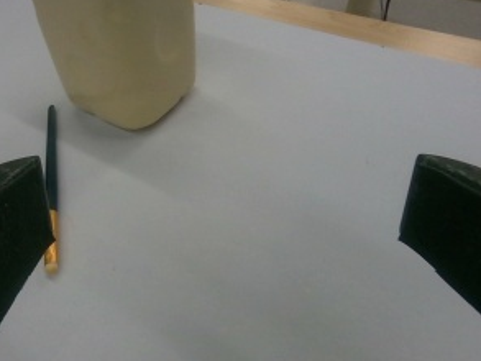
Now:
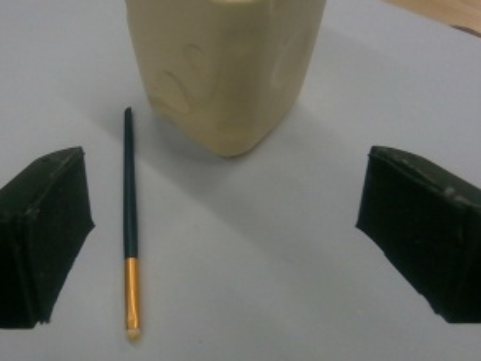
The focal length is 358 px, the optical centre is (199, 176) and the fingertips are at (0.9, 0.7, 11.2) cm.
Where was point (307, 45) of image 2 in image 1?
[185, 28]
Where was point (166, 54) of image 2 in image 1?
[71, 42]
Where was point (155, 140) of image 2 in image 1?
[75, 127]
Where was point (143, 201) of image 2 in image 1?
[64, 170]
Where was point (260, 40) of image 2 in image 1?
[134, 9]
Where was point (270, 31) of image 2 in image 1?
[141, 3]
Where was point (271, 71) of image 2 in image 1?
[153, 42]
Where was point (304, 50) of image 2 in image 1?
[184, 32]
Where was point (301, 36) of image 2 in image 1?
[175, 17]
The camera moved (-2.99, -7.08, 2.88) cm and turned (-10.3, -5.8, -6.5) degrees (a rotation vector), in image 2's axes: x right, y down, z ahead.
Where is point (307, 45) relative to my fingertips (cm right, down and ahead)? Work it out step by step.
Same point in image 1: (185, 28)
Lens distortion: small
With the camera's turn undone = (185, 28) rotated by (10.3, 5.8, 6.5) degrees = (244, -54)
Parallax in y = -54 - 45 = -99 px
Pixels from centre = -54 - 176 = -230 px
Depth = (focal length · move down - pixels from centre · move ahead) / parallax = (358 · (-7.08) - (-230) · 2.88) / (-99) = (-2534.64 - (-662.4)) / (-99) = -1872.24 / (-99) = 18.9 cm
Right of the camera = (x - centre x) · depth / focal length = (307 - 199) · 18.9 / 358 = 5.7 cm
Down from the camera = (y - centre y) · depth / focal length = (45 - 176) · 18.9 / 358 = -6.9 cm
From the fingertips = (right, down, depth) - fingertips = (5.7, -6.9, 18.9) - (0.9, 0.7, 11.2) = (4.8, -7.6, 7.7) cm
Would closing now pinch that exact spot? no
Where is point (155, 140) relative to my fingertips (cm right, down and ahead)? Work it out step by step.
Same point in image 1: (75, 127)
Lens distortion: small
With the camera's turn undone = (75, 127) rotated by (10.3, 5.8, 6.5) degrees = (120, 49)
Parallax in y = 49 - 140 = -91 px
Pixels from centre = 49 - 176 = -127 px
Depth = (focal length · move down - pixels from centre · move ahead) / parallax = (358 · (-7.08) - (-127) · 2.88) / (-91) = (-2534.64 - (-365.76)) / (-91) = -2168.88 / (-91) = 23.8 cm
Right of the camera = (x - centre x) · depth / focal length = (155 - 199) · 23.8 / 358 = -2.9 cm
Down from the camera = (y - centre y) · depth / focal length = (140 - 176) · 23.8 / 358 = -2.4 cm
From the fingertips = (right, down, depth) - fingertips = (-2.9, -2.4, 23.8) - (0.9, 0.7, 11.2) = (-3.8, -3.1, 12.6) cm
Would closing now pinch that exact spot? no
